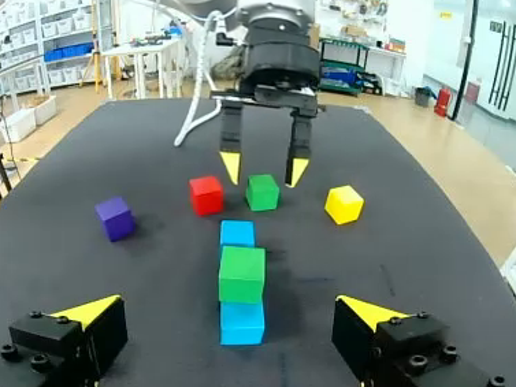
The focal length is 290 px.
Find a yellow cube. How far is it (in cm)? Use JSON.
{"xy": [345, 203], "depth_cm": 30.6}
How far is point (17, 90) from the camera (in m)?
3.539
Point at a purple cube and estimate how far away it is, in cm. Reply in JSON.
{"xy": [117, 219], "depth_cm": 27.3}
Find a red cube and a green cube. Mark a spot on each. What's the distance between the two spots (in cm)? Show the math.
Red cube: at (205, 189), depth ≈ 31.4 cm
Green cube: at (241, 267), depth ≈ 19.0 cm
Offset across the image ≈ 6.8 cm
Depth offset = 31.4 − 19.0 = 12.4 cm
Distance = √(offset across the image² + depth offset²) = √(6.8² + 12.4²) = 14.1 cm
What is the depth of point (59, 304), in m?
0.210
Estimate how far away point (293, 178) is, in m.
0.331
